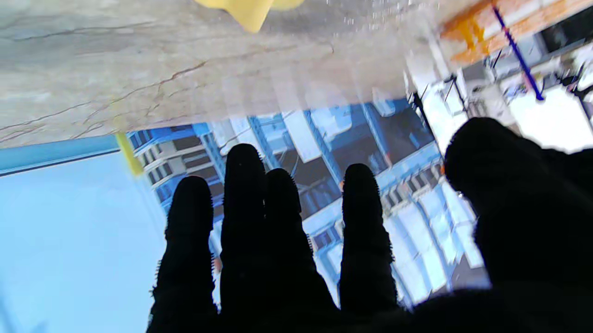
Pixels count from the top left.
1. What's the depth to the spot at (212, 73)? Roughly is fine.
Roughly 28cm
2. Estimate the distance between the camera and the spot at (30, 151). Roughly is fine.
Roughly 29cm
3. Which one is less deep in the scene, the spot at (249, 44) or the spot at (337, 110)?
The spot at (249, 44)
